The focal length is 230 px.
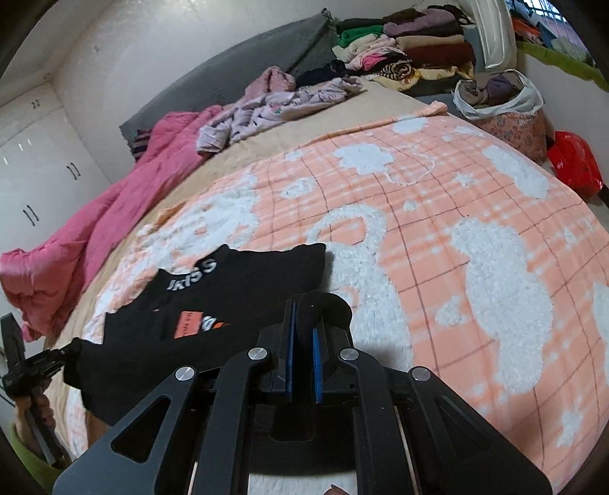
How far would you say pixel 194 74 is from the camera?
4.580 ft

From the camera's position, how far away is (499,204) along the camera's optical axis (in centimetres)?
19.8

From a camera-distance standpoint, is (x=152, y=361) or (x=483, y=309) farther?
(x=152, y=361)

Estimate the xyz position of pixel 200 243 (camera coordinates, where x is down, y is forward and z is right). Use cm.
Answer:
(-1.1, 38.5, -18.1)

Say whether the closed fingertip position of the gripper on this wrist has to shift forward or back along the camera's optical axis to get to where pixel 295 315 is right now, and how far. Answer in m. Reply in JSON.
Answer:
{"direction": "back", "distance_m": 0.022}

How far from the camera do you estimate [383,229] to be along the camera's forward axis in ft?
0.810

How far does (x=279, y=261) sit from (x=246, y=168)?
1.278 feet

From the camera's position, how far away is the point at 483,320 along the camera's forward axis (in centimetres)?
13.7

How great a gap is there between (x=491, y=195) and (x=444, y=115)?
323mm

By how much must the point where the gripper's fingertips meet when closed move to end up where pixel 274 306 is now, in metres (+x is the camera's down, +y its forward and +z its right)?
(0.015, 0.080, -0.027)

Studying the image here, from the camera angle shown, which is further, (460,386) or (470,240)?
(470,240)

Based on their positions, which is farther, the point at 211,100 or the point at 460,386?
the point at 211,100

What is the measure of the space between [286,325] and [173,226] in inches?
19.57

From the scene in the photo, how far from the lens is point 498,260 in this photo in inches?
6.35

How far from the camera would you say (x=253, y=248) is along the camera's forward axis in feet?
1.031

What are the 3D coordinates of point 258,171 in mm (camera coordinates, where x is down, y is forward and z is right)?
(-180, 509, -102)

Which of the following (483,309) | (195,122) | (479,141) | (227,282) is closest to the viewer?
(483,309)

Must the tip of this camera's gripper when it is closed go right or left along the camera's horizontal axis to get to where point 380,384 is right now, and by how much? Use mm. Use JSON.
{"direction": "right", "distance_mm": 23}

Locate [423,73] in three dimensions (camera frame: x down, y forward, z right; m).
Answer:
(-1.052, 0.954, 0.715)

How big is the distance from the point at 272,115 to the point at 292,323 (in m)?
0.866

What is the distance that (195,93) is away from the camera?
4.841 ft

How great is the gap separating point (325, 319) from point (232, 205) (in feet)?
1.229

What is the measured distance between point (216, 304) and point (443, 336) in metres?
0.228

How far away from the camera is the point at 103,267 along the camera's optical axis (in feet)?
2.136

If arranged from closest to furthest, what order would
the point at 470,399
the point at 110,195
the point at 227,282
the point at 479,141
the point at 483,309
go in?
the point at 470,399 → the point at 483,309 → the point at 227,282 → the point at 479,141 → the point at 110,195

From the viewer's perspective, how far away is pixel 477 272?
0.165 meters

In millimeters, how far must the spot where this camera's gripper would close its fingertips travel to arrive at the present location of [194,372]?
75
